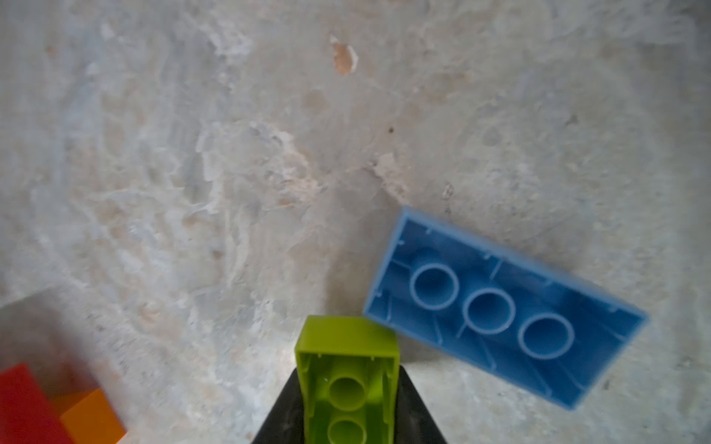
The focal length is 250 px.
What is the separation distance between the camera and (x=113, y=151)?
11.0 cm

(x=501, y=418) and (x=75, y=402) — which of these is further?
(x=75, y=402)

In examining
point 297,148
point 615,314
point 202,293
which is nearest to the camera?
point 615,314

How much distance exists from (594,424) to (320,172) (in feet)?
0.452

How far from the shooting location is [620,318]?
65 millimetres

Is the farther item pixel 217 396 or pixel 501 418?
pixel 217 396

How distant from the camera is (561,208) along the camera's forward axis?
0.266 feet

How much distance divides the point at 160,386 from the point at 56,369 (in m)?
0.075

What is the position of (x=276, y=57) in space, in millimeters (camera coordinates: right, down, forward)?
(-24, -59, 89)

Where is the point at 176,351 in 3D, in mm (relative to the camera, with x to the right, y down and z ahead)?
(-87, 56, 129)

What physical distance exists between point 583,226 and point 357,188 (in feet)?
0.246

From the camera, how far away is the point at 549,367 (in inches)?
2.91

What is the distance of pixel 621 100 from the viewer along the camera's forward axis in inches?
2.84

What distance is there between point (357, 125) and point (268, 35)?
0.142 feet

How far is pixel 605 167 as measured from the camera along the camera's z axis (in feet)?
0.251

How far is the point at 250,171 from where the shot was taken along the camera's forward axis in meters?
0.100

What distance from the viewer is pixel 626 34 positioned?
0.069m

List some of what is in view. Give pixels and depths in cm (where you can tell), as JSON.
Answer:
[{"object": "blue brick", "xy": [500, 308], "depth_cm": 7.2}, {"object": "lime lego brick", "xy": [349, 376]}]
